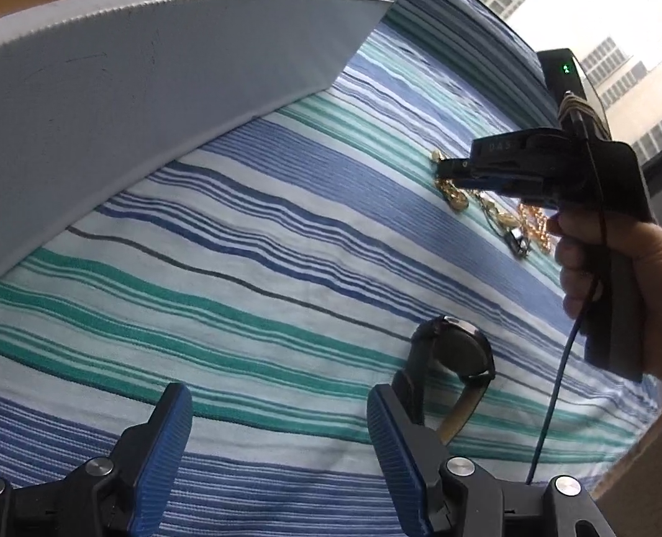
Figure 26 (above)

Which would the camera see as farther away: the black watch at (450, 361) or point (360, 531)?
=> The black watch at (450, 361).
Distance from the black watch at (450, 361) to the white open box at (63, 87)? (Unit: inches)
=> Approximately 8.4 inches.
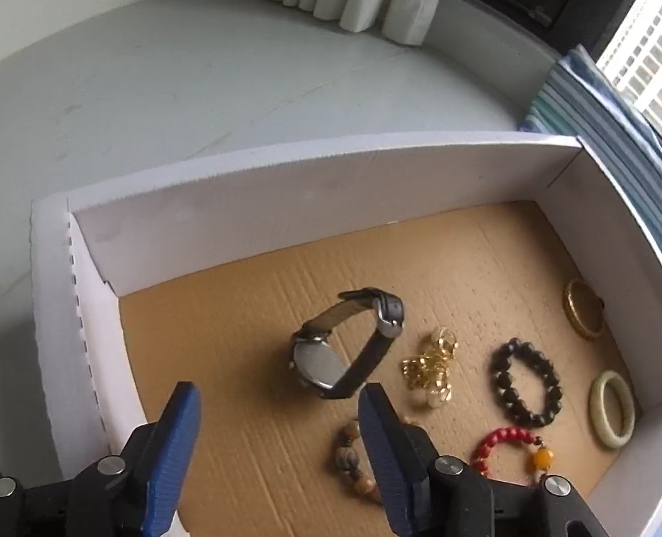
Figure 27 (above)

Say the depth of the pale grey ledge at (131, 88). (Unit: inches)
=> Approximately 13.6 inches.
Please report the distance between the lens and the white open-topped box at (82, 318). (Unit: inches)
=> Approximately 4.9 inches.
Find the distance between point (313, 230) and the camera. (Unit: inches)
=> Approximately 10.8 inches.
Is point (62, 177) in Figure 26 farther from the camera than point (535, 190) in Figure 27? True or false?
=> False.
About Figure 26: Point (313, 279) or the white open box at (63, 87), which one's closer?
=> The white open box at (63, 87).
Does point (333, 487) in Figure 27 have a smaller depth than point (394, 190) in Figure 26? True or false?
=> True.
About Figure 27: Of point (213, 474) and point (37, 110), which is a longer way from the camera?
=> Point (37, 110).
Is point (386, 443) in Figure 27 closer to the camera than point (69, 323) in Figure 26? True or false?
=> True.
